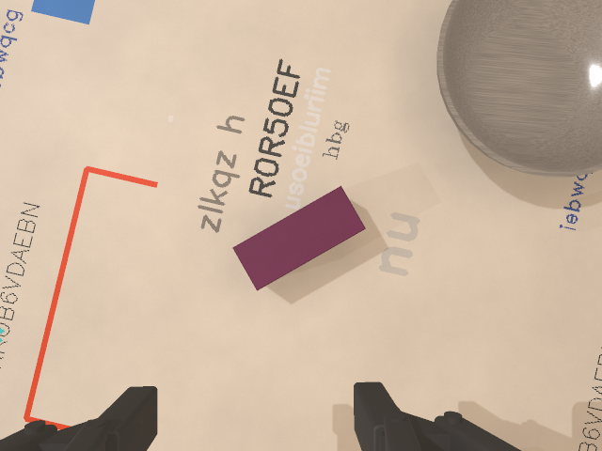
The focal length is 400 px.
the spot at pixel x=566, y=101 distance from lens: 25.9 cm
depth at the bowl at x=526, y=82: 26.0 cm
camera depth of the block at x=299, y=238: 23.0 cm
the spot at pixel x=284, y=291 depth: 26.1 cm
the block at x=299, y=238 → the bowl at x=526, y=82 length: 17.9 cm
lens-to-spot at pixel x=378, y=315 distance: 26.1 cm
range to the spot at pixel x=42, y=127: 26.3 cm
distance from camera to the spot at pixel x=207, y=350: 26.1 cm
